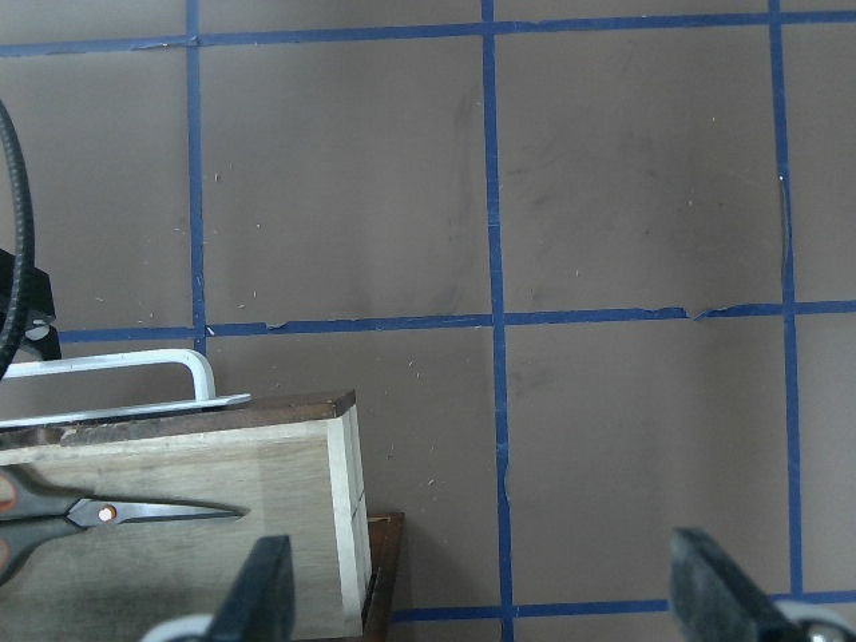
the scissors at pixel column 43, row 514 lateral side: Left.
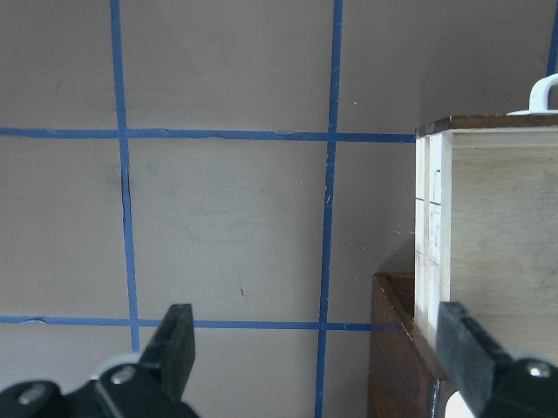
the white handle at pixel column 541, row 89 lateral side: Right.
